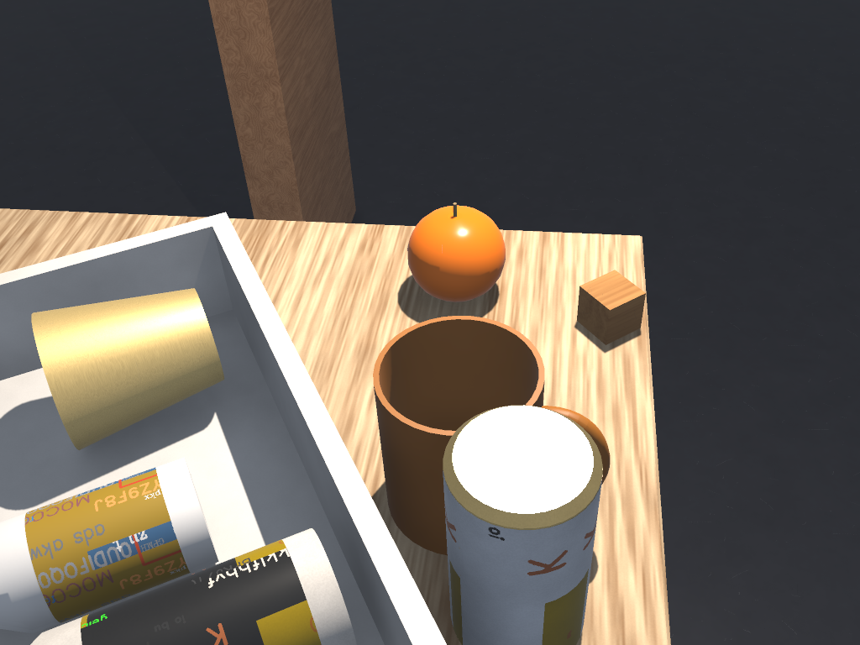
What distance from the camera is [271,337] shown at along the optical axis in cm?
50.1

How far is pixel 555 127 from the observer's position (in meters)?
2.567

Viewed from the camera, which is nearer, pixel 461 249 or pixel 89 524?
pixel 89 524

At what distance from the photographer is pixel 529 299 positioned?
2.078ft

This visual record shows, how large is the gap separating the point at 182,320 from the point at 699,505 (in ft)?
4.051

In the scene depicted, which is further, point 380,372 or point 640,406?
point 640,406

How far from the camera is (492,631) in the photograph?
0.399 meters

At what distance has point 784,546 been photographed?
1.472 meters

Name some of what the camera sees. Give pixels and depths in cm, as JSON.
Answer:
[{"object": "can", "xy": [520, 526], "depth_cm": 34.4}]

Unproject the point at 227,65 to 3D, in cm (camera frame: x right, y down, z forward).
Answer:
(-36.6, -46.4, 160.2)

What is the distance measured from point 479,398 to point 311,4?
146.1cm

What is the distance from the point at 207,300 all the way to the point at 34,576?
247 millimetres

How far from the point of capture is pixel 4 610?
416 millimetres

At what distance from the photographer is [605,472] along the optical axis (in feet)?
1.472

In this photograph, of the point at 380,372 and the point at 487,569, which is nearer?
the point at 487,569

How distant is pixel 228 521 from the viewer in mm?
494

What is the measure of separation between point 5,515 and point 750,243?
1.908 meters

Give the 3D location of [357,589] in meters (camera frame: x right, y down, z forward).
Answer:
(-0.037, 0.138, 0.458)
